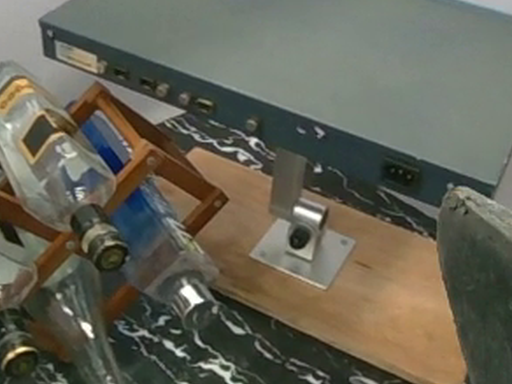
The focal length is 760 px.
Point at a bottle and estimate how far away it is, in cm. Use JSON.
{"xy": [58, 174], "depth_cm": 62.1}
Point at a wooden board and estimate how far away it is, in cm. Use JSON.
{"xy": [377, 314], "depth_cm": 84.0}
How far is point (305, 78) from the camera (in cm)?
66.8
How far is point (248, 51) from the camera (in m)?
0.700
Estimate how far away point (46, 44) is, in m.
0.741
